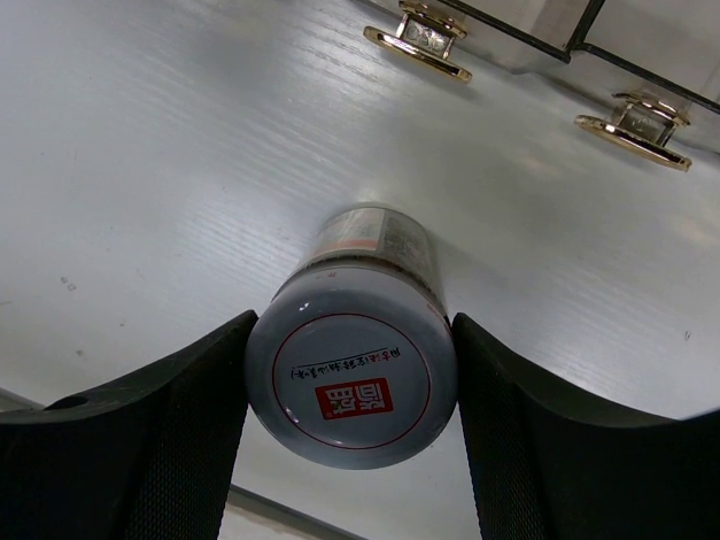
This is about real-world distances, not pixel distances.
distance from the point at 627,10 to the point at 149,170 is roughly 0.211m
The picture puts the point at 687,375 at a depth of 0.215m.
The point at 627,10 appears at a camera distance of 0.167m.
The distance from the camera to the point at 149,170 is 0.209m.
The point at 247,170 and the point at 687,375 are 0.233m apart.
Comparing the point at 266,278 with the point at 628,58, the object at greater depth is the point at 266,278.
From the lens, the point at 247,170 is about 0.204m away.
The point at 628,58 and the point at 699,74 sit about 0.029m from each other.
